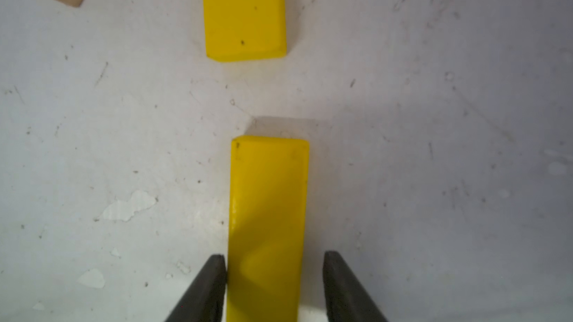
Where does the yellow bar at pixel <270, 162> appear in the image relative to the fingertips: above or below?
Above

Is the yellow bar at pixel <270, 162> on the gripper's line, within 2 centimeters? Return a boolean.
False

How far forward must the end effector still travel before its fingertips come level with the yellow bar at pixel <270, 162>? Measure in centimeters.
1.1 centimeters

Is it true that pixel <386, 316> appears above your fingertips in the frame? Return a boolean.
False

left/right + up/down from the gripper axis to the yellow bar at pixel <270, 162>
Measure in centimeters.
Left 0.1 centimeters, up 4.0 centimeters

